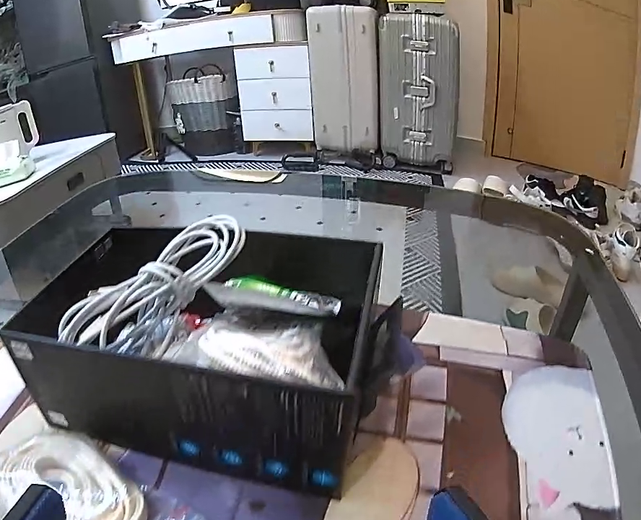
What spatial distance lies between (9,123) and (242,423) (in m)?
1.41

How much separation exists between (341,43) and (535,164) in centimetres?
128.4

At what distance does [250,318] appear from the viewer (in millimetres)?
200

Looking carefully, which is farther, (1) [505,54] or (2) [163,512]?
(1) [505,54]

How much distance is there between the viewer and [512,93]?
215.6 centimetres

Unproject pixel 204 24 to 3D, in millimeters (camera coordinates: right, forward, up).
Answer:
(-474, 1832, 1138)

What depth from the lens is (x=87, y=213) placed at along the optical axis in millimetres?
532

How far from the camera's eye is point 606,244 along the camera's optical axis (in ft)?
3.98

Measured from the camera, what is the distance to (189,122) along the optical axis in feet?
7.17

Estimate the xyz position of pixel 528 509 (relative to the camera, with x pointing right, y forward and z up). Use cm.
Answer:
(11.0, 17.9, -11.5)

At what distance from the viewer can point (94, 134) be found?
2.15m

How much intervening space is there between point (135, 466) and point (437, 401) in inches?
6.80

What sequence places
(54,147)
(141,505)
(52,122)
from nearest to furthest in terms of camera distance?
(141,505)
(54,147)
(52,122)

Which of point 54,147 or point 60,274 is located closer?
point 60,274

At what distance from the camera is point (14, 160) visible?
1.00 meters

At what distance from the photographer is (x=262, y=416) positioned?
163 millimetres

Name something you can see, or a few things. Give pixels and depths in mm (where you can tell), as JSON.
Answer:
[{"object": "printed mat", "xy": [479, 446], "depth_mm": 215}, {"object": "bagged white rope", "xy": [270, 345]}, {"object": "green packet", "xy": [277, 294], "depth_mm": 207}]

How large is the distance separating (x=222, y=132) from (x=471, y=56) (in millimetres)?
1374
